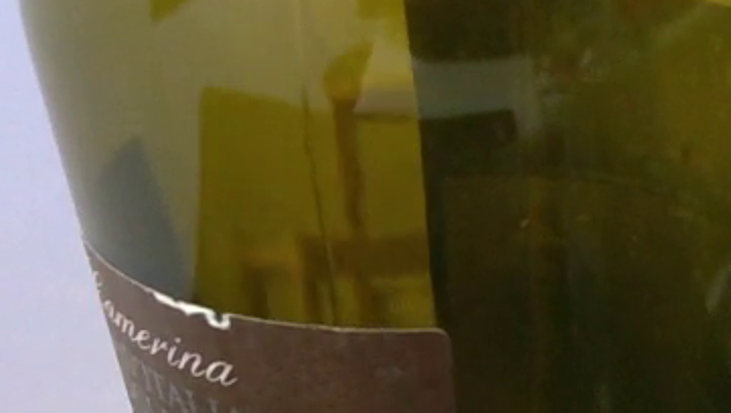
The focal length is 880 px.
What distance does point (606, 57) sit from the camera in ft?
0.192

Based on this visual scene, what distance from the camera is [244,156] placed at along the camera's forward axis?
0.204ft

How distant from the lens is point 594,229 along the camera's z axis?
62mm

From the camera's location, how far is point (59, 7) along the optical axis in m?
0.069

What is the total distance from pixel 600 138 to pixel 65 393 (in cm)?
65.9

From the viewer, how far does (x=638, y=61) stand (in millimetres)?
59

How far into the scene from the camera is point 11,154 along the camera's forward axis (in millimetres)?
664

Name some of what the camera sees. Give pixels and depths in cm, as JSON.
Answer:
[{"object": "bottle", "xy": [478, 241], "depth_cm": 6.1}]

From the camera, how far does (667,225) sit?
0.206ft

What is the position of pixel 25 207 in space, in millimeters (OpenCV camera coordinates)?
(-233, 3, 673)

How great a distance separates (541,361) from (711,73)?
2.4 centimetres

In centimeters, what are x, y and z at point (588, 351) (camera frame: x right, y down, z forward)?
(1.7, 1.1, 6.4)

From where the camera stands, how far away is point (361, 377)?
0.209 feet

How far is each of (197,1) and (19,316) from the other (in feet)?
2.112
